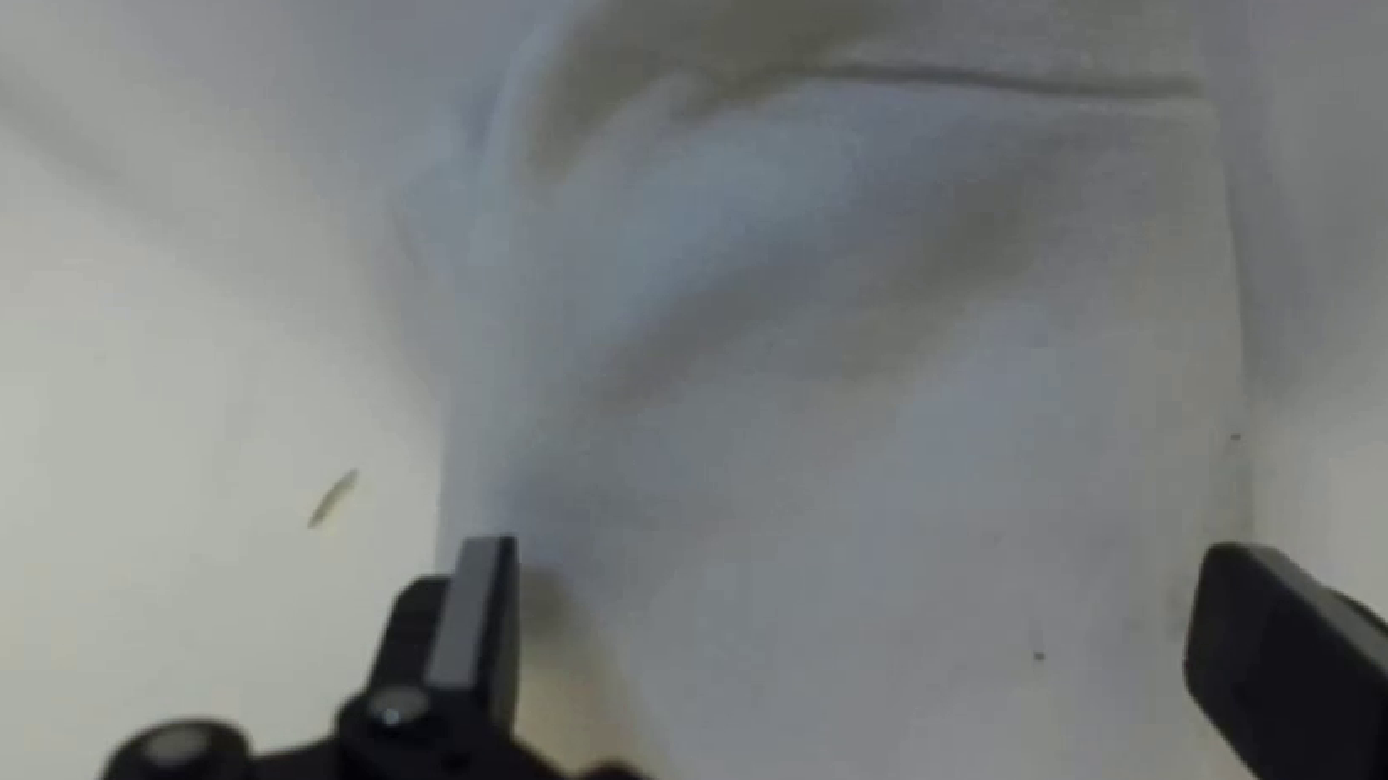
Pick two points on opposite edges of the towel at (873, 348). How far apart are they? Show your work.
Actual span ≈ 11.4 cm
Opposite edges: (444, 361), (1239, 338)
Span in the image = sqrt((1239 - 444)^2 + (361 - 338)^2) = 795 px
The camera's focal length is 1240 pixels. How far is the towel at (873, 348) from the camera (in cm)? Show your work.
Depth = focal length * actual span / span in the image = 1240 * 11.4 / 795 = 17.8 cm
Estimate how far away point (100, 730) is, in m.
0.22
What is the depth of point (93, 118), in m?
0.18
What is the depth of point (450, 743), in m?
0.11
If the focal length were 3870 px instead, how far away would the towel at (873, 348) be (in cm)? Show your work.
Depth = focal length * actual span / span in the image = 3870 * 11.4 / 795 = 55.5 cm
